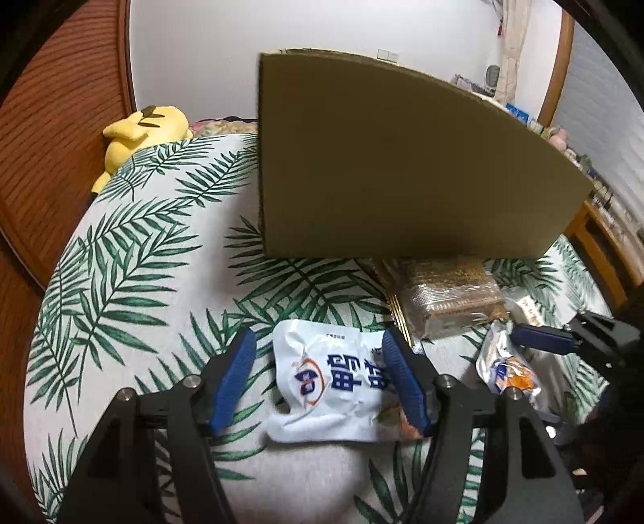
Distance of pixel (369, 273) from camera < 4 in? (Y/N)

N

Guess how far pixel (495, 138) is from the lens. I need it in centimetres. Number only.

9.5

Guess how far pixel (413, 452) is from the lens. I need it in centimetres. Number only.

9.4

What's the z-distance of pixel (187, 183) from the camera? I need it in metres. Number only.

0.212

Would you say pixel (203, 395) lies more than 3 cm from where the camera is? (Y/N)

Y

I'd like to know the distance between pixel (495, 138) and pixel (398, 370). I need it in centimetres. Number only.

12.8

